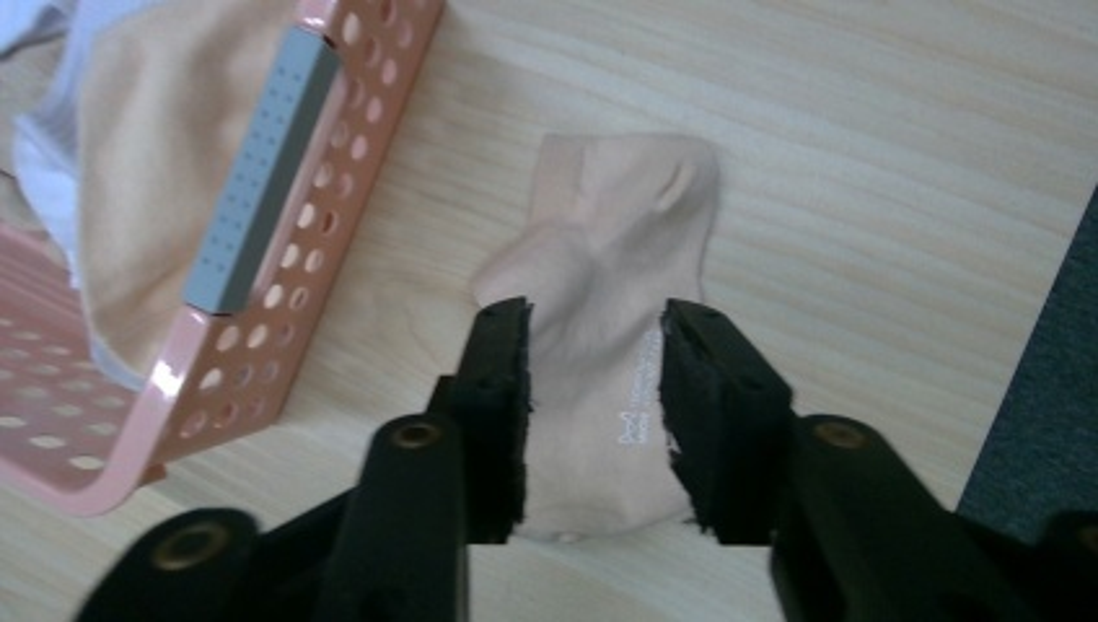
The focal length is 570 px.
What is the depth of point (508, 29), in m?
0.222
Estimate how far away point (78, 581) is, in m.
0.246
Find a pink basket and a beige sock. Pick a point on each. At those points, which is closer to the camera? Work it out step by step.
Pink basket: at (94, 436), depth: about 17.9 cm
Beige sock: at (604, 257), depth: about 21.4 cm
Compare the depths: 17.9 < 21.4
Answer: pink basket
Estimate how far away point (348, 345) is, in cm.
22.9
